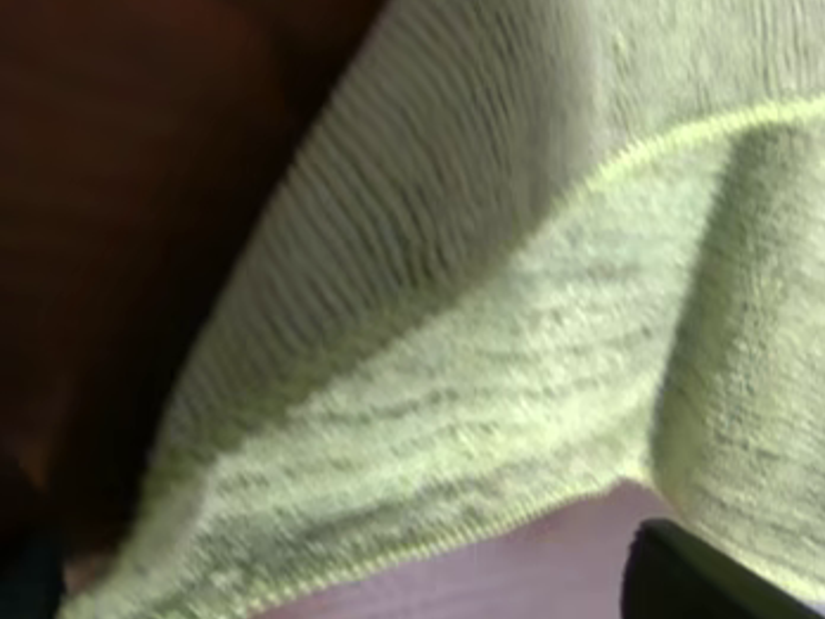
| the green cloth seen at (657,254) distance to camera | 16.3cm |
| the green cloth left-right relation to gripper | right |
